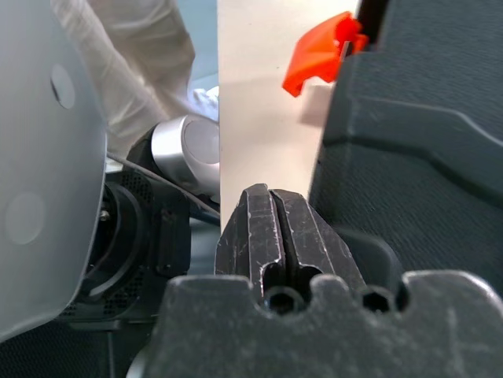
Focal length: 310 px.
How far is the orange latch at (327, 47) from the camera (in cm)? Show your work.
Physical span ≈ 4.5 cm
Edge pixels: (288, 91), (354, 19)
Span in pixels = √((354 - 288)² + (91 - 19)²) = 98 px
Distance from the camera = focal length · physical span / span in pixels = 310 · 4.5 / 98 = 14.2 cm
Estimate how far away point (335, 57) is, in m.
0.134
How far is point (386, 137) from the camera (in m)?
0.104
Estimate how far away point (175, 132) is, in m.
0.310
